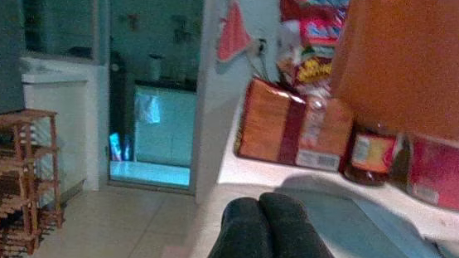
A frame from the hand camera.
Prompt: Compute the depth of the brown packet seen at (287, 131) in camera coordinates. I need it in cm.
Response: 51.2

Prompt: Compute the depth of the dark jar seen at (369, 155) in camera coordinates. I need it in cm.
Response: 46.8

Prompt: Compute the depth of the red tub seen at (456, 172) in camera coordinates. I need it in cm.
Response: 40.9

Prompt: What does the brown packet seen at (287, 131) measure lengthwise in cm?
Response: 16.2

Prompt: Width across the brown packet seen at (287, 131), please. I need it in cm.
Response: 10.3

